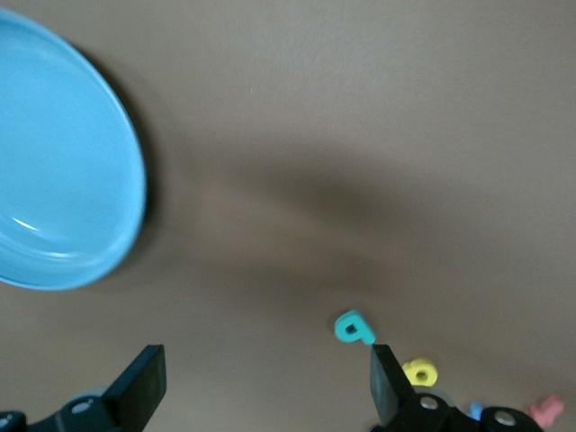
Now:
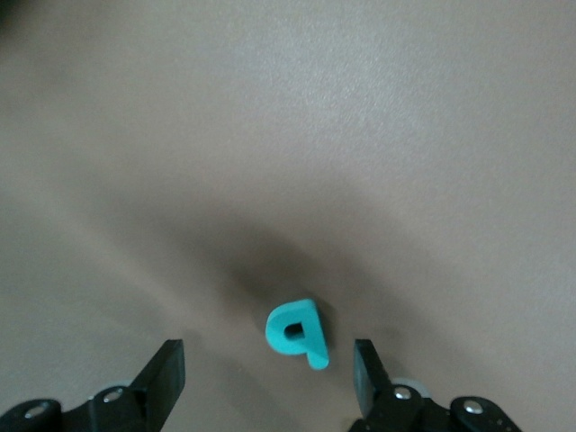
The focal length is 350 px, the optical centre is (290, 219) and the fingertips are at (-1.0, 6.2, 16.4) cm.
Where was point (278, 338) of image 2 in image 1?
[342, 334]
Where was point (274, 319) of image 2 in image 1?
[335, 323]
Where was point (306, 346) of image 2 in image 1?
[360, 335]
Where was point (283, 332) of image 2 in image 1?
[344, 330]
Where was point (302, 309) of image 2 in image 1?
[352, 316]
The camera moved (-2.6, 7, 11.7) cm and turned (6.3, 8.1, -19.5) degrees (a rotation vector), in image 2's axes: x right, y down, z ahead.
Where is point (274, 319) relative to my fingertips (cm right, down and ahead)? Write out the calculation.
Same point in image 1: (335, 323)
Lens distortion: small
Corrected for the turn = (335, 323) rotated by (-6.3, -8.1, 19.5) degrees = (242, 367)
Parallax in y = 367 − 319 = 48 px
Pixels from centre = 367 − 219 = 148 px
Depth = (focal length × move down − pixels from centre × move ahead) / parallax = (350 × 7 − 148 × 11.7) / 48 = (2450 − 1731.6) / 48 = 718.4 / 48 = 15.0 cm
Right of the camera = (x − centre x) × depth / focal length = (274 − 290) × 15.0 / 350 = -0.7 cm
Down from the camera = (y − centre y) × depth / focal length = (319 − 219) × 15.0 / 350 = 4.3 cm
From the fingertips = (right, down, depth) − fingertips = (-0.7, 4.3, 15.0) − (-1.0, 6.2, 16.4) = (0.3, -1.9, -1.4) cm
Between the fingers? no
